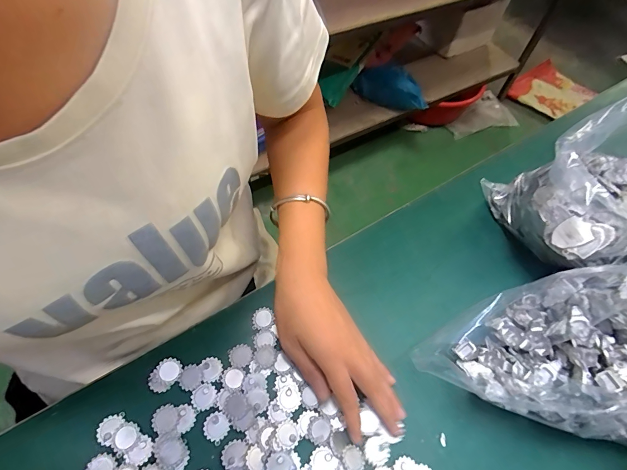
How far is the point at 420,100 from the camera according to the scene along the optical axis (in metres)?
1.22

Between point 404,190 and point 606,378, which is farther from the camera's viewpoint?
point 404,190

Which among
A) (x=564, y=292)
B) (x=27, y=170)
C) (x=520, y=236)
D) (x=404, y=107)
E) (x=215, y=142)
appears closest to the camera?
(x=27, y=170)

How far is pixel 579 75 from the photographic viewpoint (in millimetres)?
1737

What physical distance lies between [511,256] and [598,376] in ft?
0.55

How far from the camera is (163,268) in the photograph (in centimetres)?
22.4

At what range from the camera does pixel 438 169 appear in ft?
4.64

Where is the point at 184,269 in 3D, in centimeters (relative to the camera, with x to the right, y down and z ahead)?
(-8.8, 2.3, 23.9)

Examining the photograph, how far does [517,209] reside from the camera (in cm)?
39.4

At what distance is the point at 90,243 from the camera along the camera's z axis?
0.616 ft

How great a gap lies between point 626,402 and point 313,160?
32.6cm

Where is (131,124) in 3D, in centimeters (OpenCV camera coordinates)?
(-9.6, -5.8, 18.2)

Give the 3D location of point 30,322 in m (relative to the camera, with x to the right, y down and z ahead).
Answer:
(-0.150, 0.046, 0.185)

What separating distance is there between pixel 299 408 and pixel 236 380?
60mm

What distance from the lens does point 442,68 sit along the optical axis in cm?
152.4

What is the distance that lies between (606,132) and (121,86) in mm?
395

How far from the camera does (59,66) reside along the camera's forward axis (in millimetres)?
152

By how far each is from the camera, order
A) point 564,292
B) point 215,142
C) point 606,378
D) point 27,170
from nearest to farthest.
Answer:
point 27,170, point 215,142, point 606,378, point 564,292

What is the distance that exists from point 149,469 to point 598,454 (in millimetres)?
376

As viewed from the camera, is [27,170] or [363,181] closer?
[27,170]

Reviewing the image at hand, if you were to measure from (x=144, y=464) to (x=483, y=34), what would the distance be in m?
1.82

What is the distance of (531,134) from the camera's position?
151.5 cm

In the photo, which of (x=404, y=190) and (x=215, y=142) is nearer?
(x=215, y=142)
